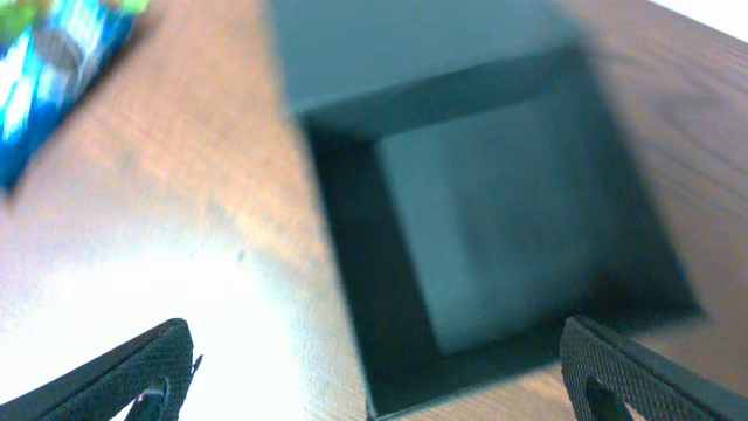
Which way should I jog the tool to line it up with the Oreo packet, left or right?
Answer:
Left
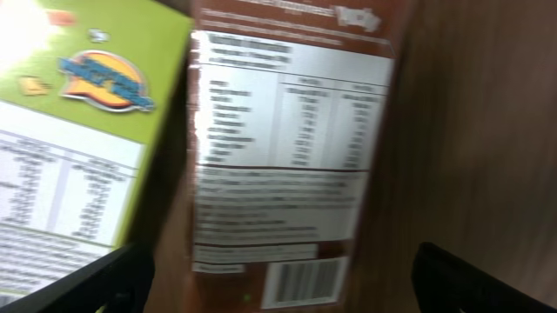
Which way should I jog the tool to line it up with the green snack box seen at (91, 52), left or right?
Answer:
Left
